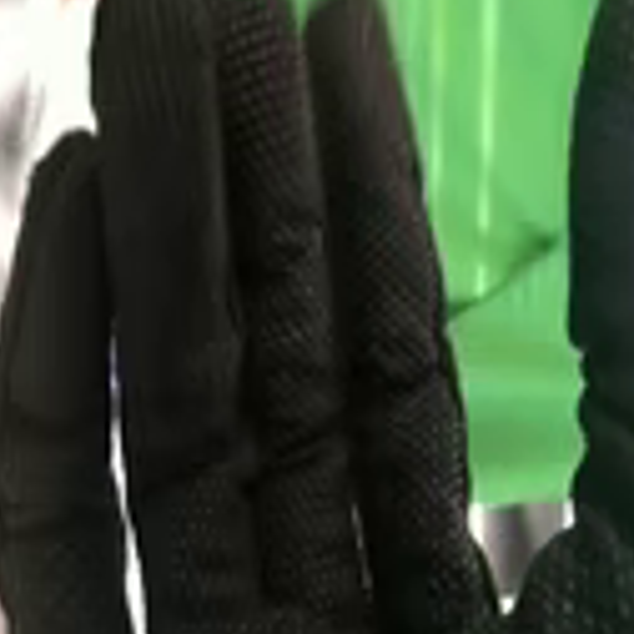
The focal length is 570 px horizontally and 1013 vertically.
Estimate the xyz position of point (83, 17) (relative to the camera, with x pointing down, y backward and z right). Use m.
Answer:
(-0.106, -0.343, -0.147)

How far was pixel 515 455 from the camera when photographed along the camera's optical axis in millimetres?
1490

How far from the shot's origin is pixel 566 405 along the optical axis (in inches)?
58.11

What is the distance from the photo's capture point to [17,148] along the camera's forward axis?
269 millimetres

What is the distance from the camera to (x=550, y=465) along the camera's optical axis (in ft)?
4.93

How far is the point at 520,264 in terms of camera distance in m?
1.40

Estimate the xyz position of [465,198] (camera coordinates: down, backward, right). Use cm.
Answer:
(-15.7, -135.8, 34.3)

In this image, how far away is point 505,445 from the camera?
1483 mm

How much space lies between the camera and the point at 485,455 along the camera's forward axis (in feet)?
4.87

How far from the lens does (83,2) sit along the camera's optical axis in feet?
1.13

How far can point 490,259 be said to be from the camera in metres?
1.39

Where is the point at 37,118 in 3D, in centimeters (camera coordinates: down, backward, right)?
(-5.9, -28.8, -14.8)
